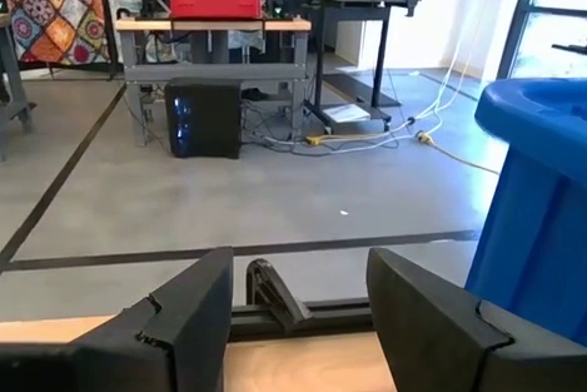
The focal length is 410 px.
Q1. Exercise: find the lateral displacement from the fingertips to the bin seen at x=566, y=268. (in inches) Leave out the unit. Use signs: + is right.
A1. +4.2

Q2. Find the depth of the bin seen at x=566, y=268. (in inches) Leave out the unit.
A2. 6.2

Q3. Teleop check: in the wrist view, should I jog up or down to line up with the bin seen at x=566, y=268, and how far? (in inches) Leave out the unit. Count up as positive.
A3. -1.0

